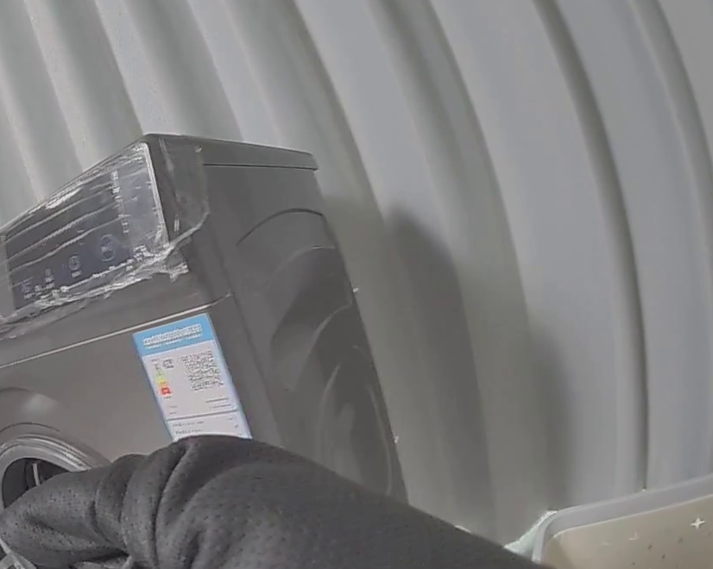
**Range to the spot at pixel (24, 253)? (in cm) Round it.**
In this image, the depth of the spot at pixel (24, 253) is roughly 31 centimeters.

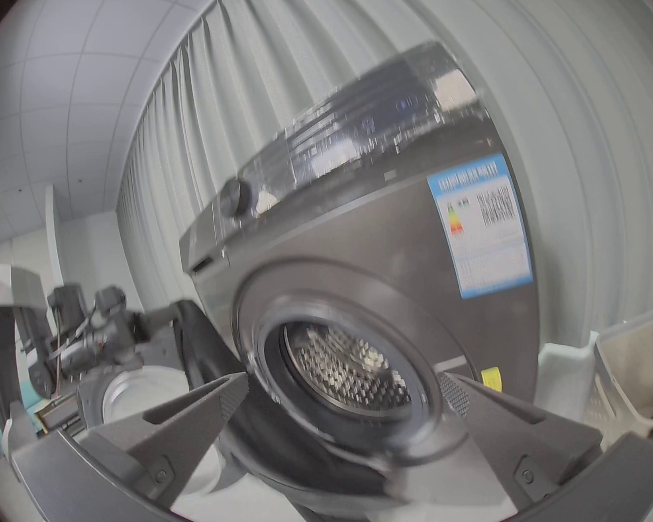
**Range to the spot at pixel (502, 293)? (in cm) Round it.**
In this image, the depth of the spot at pixel (502, 293) is roughly 14 centimeters.

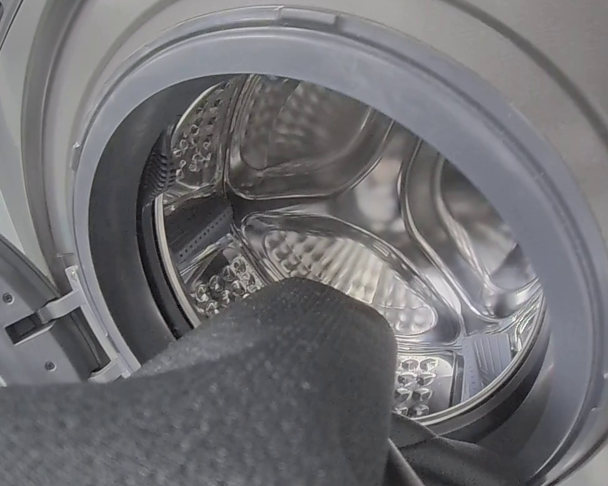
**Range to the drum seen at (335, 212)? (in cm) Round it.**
In this image, the depth of the drum seen at (335, 212) is roughly 45 centimeters.

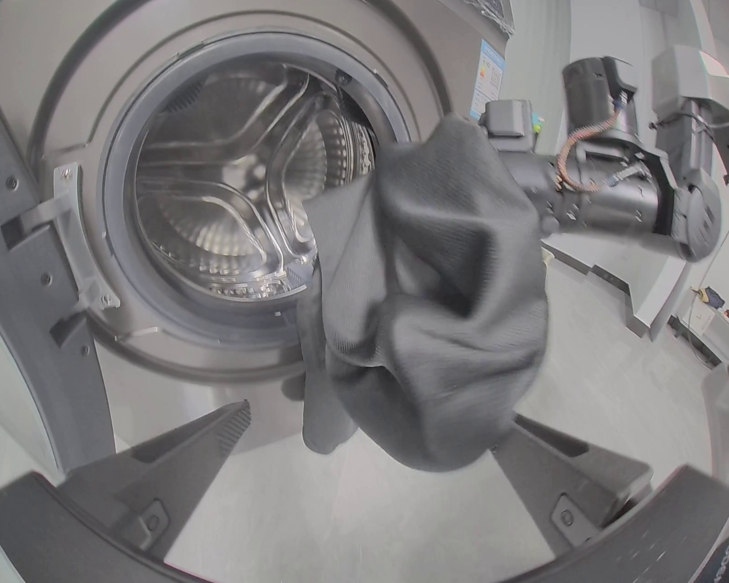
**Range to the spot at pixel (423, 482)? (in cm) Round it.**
In this image, the depth of the spot at pixel (423, 482) is roughly 41 centimeters.

